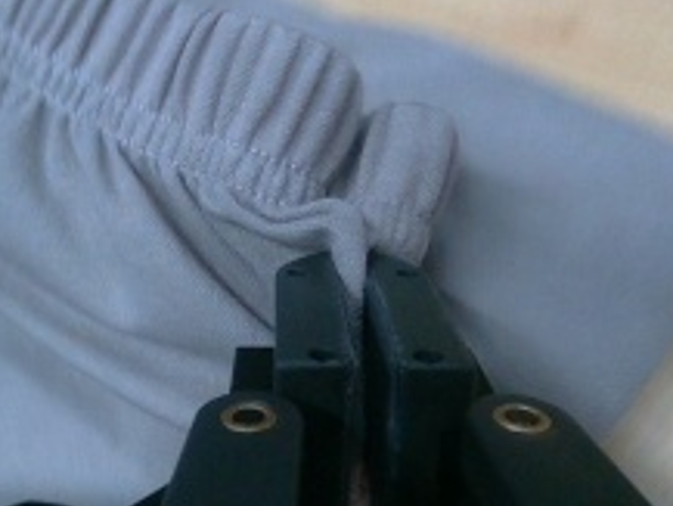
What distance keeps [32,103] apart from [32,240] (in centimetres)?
2.6

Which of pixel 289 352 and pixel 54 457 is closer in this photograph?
pixel 289 352

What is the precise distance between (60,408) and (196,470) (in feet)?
0.282

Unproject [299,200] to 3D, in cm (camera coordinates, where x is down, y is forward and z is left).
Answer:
(-0.8, 10.8, 0.6)

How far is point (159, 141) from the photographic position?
115 millimetres

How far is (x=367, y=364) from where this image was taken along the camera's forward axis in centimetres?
8.9

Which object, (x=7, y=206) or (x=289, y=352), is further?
(x=7, y=206)

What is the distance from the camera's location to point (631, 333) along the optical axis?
11.9cm

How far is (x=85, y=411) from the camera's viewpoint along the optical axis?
13.3 cm

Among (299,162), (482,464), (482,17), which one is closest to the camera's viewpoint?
(482,464)

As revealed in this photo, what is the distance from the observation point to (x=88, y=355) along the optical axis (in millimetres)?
131

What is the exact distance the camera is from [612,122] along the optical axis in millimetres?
155

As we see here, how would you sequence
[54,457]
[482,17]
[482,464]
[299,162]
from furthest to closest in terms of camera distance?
1. [482,17]
2. [54,457]
3. [299,162]
4. [482,464]

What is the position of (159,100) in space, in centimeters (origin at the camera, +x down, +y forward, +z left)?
(-2.6, 11.6, 3.1)

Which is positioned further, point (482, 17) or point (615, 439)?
point (482, 17)

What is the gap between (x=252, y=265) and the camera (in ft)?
0.367

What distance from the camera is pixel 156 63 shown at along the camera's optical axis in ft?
0.384

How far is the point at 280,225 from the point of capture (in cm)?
10.6

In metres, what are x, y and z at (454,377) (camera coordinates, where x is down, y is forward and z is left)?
(0.014, 0.076, -0.013)

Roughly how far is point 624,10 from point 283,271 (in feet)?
0.446

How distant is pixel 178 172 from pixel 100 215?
0.019 metres

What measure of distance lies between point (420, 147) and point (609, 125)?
0.063m
